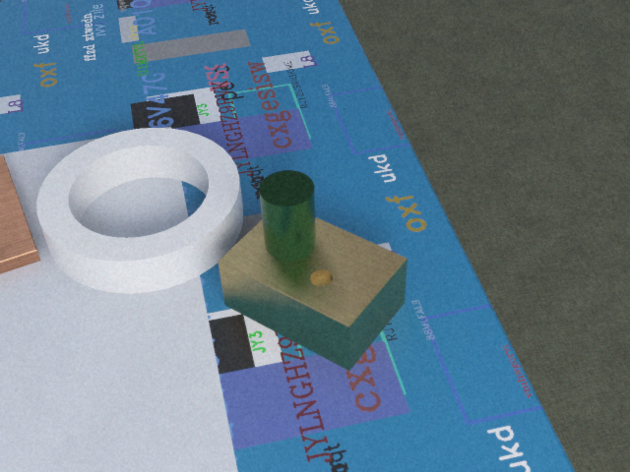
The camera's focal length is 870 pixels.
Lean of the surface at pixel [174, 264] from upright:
0°
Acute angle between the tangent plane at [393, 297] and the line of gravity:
0°
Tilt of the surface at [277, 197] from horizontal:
0°
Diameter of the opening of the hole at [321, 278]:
1.1 cm
